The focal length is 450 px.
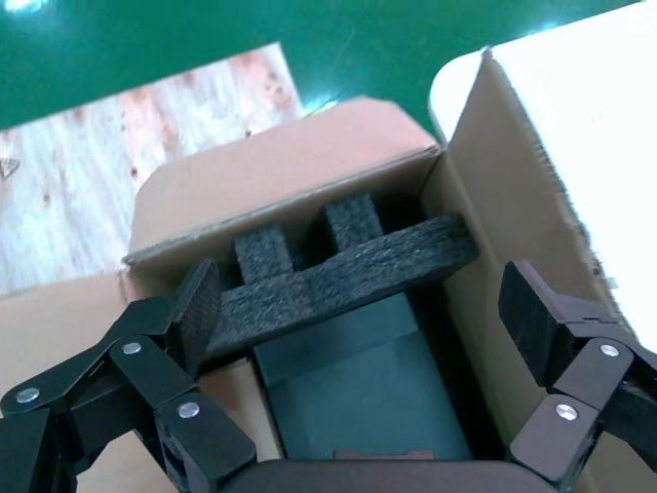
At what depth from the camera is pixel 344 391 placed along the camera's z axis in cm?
37.6

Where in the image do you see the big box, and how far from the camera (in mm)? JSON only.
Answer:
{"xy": [473, 206], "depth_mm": 324}

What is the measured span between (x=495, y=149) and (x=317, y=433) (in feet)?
0.858

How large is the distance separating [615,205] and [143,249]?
430mm

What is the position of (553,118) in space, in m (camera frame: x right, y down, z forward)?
(0.220, -0.125, 0.433)

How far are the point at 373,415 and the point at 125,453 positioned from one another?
0.634ft

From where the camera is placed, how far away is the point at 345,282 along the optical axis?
0.340m

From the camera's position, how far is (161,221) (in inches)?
15.00

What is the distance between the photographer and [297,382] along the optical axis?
376 millimetres

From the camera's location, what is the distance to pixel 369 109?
0.415m

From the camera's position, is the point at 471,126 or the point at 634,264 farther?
the point at 634,264

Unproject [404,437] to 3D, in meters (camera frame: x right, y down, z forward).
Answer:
(0.064, 0.160, 0.371)

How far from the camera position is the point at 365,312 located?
0.387 m

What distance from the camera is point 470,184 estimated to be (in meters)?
0.317

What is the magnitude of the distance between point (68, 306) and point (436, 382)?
312 millimetres

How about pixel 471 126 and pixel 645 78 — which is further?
pixel 645 78

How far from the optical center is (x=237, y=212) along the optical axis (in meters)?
0.363
